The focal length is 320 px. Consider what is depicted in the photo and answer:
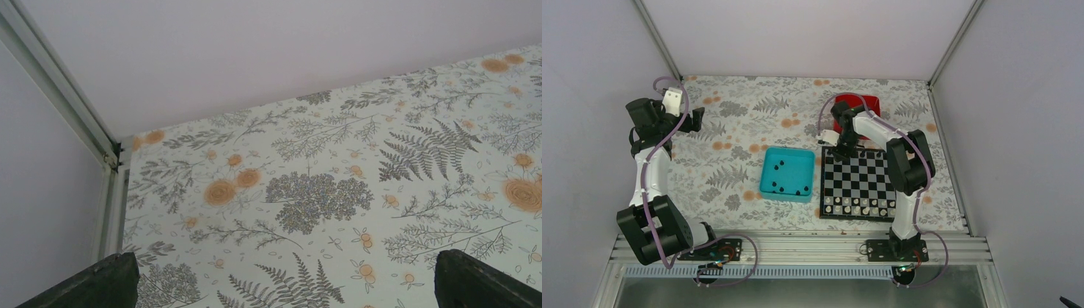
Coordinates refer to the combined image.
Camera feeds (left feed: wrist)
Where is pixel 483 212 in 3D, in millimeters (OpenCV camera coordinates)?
(240, 66, 349)

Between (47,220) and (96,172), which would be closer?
(47,220)

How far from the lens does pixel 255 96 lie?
0.515 meters

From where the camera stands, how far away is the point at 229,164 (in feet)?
1.437

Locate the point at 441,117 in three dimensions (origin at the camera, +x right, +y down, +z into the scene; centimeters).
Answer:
(24.8, -5.2, 45.2)

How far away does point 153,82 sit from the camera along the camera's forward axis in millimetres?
462

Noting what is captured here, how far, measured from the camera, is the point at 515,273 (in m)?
0.303

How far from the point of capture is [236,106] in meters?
0.521

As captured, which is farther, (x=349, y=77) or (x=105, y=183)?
(x=349, y=77)

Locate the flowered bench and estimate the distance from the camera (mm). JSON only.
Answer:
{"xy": [318, 200], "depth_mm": 384}

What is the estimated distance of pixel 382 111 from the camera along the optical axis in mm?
475

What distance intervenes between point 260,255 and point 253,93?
26.6cm

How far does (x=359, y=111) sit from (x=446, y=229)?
210 mm

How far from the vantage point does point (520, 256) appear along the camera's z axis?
1.027 ft

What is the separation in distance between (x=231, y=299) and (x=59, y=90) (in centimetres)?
34.3

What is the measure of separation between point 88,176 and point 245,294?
300mm

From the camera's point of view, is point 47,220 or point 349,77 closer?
point 47,220

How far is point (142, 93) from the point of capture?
47.0 cm
